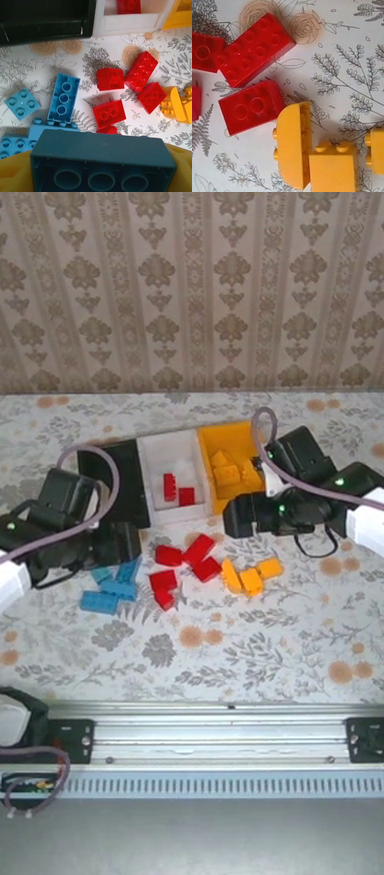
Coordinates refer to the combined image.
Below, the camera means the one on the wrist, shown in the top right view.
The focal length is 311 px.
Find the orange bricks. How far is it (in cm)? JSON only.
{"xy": [331, 159], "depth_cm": 21.9}
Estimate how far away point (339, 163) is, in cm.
21.7
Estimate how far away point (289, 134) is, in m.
0.230
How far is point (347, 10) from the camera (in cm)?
24.8
